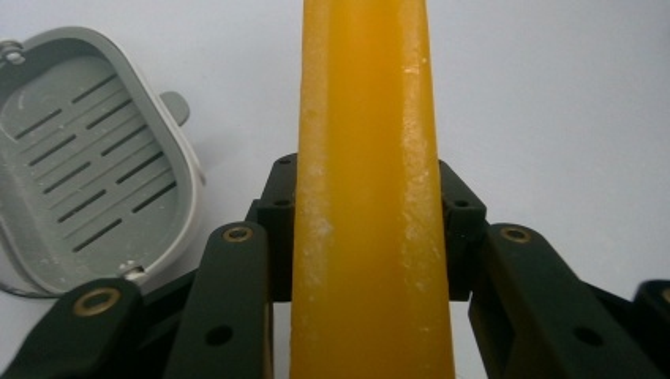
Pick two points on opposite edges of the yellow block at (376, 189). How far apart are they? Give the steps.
Actual span ≈ 3.1 cm
Edge pixels: (297, 189), (438, 189)
Span in the image = 438 - 297 = 141 px
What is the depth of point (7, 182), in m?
0.158
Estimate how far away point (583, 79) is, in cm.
27.8
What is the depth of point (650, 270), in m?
0.235
